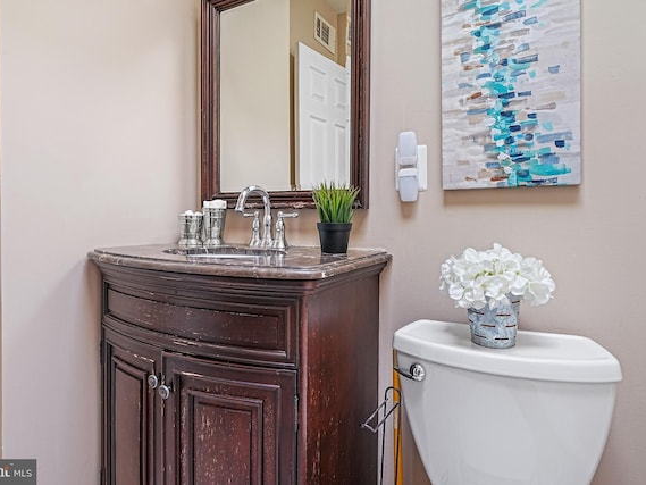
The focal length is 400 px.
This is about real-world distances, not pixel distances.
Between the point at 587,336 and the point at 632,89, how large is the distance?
22.4 inches

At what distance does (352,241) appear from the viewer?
1.24 meters

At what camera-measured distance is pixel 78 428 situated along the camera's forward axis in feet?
4.00

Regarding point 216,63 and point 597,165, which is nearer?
point 597,165

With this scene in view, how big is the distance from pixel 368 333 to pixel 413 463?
39 cm

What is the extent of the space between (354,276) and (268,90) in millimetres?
793

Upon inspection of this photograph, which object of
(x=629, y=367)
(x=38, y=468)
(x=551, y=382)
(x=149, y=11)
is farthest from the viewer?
(x=149, y=11)

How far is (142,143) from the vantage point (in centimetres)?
138

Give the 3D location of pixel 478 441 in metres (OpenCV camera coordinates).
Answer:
(0.31, 0.39, 0.80)

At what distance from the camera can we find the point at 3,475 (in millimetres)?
1110

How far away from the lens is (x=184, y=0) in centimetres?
151

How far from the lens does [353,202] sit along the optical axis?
46.7 inches

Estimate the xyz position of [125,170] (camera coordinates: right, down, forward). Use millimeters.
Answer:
(-651, -236, 1331)

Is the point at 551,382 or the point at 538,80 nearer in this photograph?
the point at 551,382

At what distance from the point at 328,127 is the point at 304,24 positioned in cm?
36

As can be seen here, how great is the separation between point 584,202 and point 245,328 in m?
0.83

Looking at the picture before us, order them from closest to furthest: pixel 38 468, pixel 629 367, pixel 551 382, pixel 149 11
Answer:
1. pixel 551 382
2. pixel 629 367
3. pixel 38 468
4. pixel 149 11

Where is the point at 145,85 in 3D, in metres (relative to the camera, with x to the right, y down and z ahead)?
(-0.61, -0.54, 1.38)

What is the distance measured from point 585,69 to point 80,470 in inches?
68.9

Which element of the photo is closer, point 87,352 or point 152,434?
point 152,434

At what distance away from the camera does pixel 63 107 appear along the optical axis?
117cm

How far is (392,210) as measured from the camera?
1184 millimetres

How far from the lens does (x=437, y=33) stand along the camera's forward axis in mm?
1116
